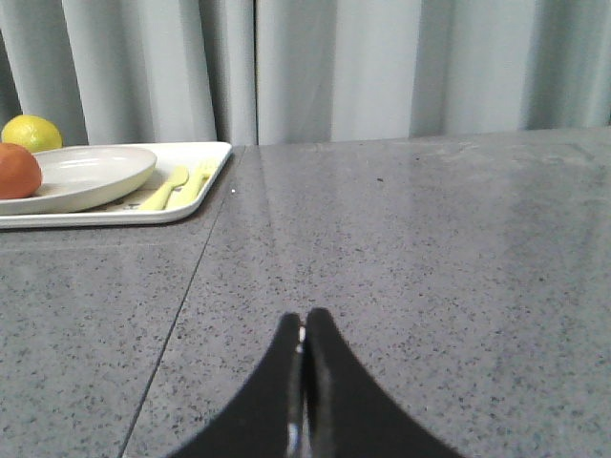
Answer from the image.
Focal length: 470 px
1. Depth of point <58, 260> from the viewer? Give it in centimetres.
Around 37.9 cm
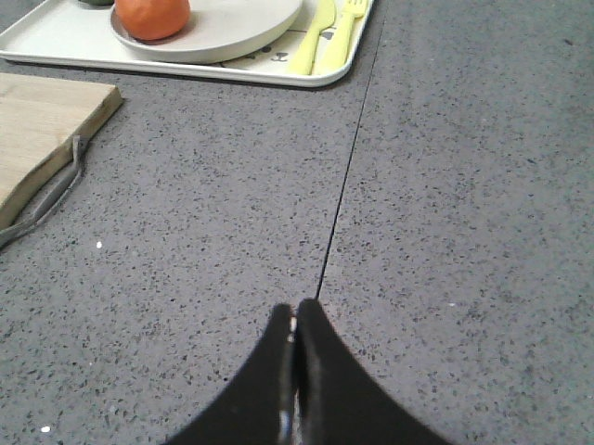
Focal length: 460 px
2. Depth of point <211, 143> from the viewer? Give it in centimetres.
Around 36.5 cm
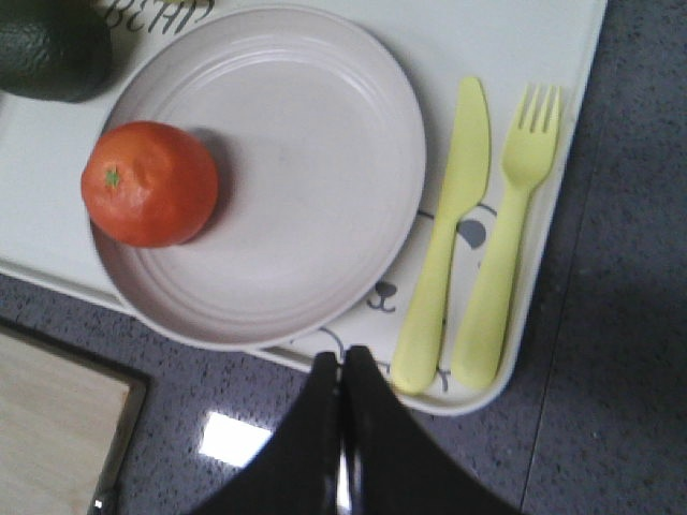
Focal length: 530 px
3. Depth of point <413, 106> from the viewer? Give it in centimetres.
Around 29.5 cm
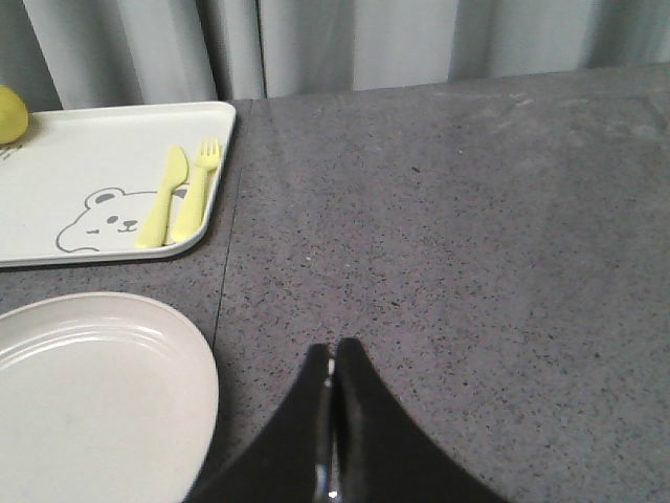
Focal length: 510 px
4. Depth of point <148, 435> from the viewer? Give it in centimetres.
Around 29.7 cm
